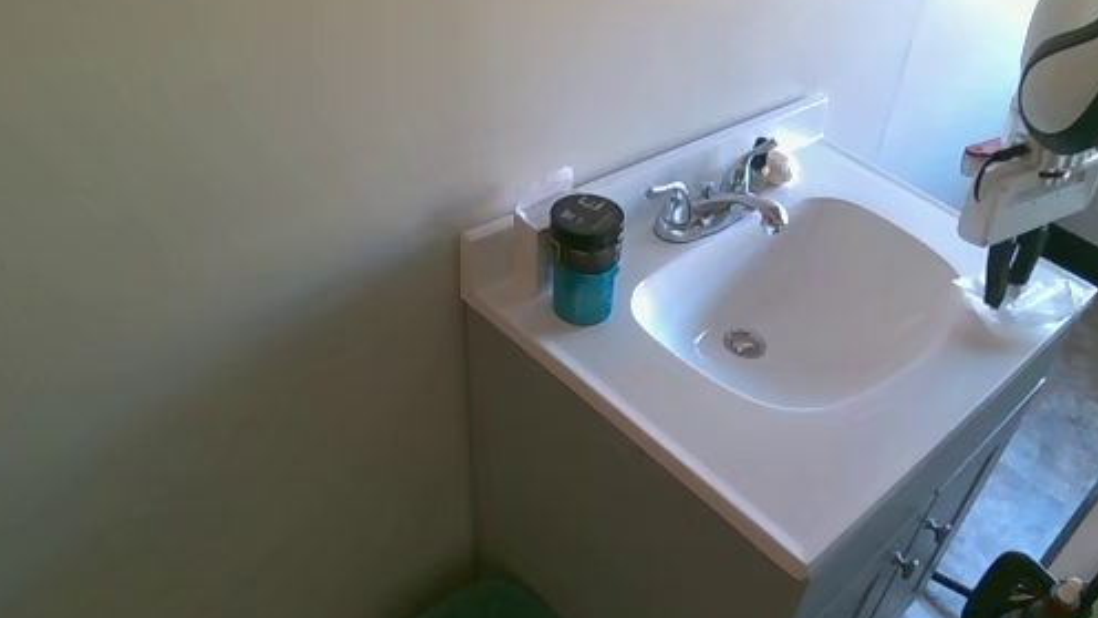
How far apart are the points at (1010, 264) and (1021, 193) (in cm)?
9.0
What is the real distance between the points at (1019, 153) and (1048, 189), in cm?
6.9
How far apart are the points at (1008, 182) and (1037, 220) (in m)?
0.088
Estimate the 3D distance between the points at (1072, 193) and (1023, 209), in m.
0.085
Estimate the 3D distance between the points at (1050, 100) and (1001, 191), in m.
0.139
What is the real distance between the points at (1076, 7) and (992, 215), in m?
0.198
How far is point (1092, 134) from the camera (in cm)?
71.7
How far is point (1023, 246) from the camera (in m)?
0.970
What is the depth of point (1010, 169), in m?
0.863
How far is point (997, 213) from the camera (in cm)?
86.6
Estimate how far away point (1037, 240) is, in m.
0.953
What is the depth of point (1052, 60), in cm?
72.0
